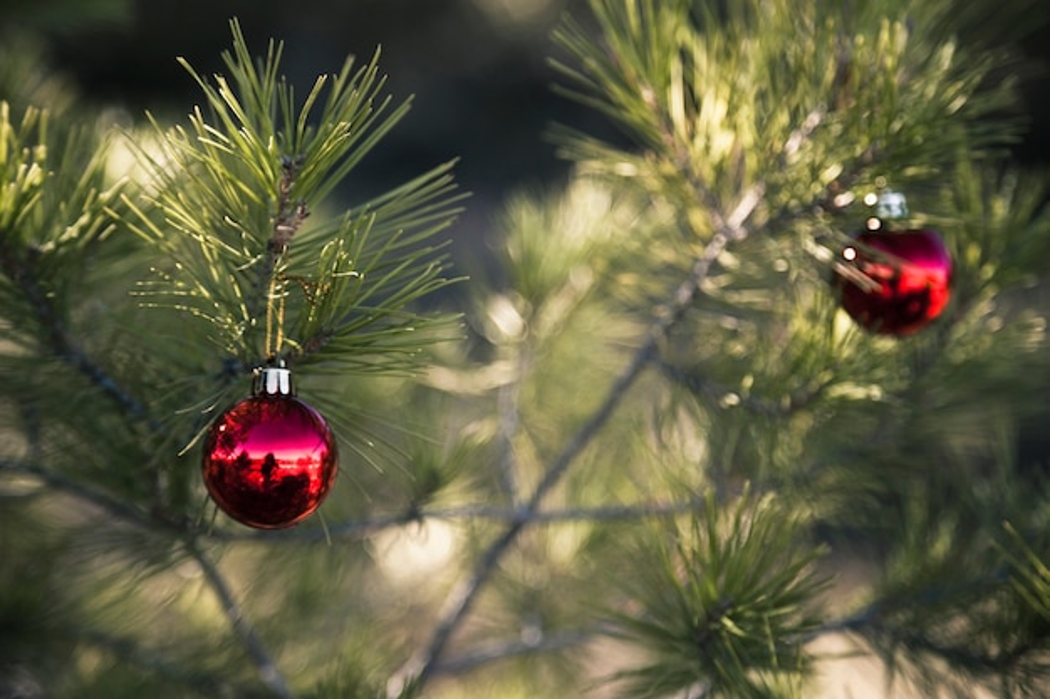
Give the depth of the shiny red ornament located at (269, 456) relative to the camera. roughly 42.9 centimeters
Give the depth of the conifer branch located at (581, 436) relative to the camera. roughly 59.4 centimeters
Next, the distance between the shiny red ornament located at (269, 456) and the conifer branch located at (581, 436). roughly 19.0 centimeters
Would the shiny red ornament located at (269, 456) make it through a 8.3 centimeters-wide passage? yes
